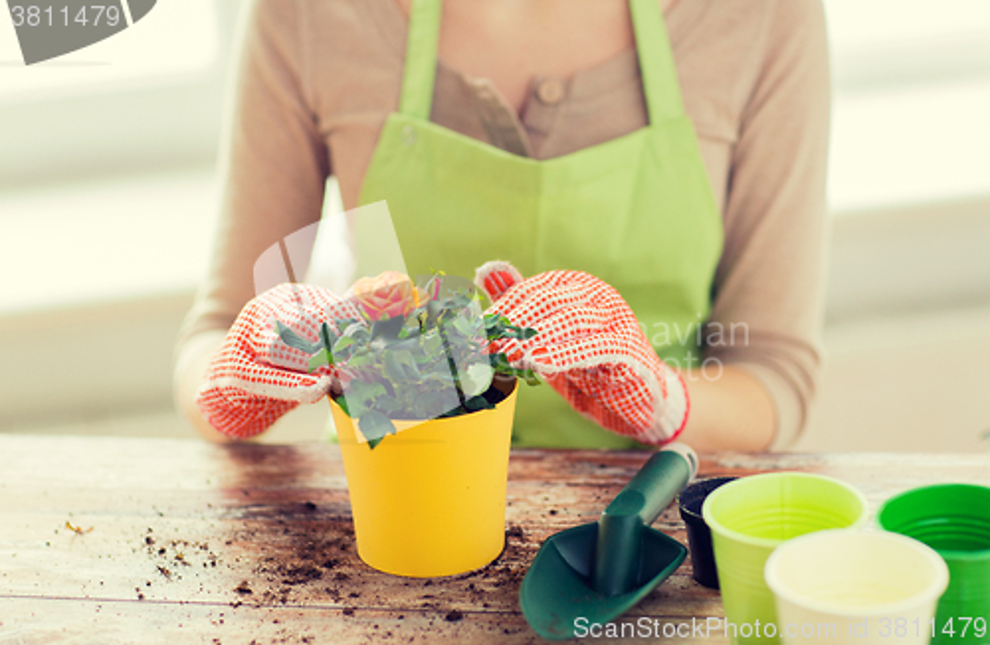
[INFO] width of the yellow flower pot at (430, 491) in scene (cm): 12.6
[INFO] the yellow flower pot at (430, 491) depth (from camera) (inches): 30.8
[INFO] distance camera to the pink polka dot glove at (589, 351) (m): 0.816
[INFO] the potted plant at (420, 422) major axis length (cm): 19.4
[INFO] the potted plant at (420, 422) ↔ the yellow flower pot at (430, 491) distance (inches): 2.2
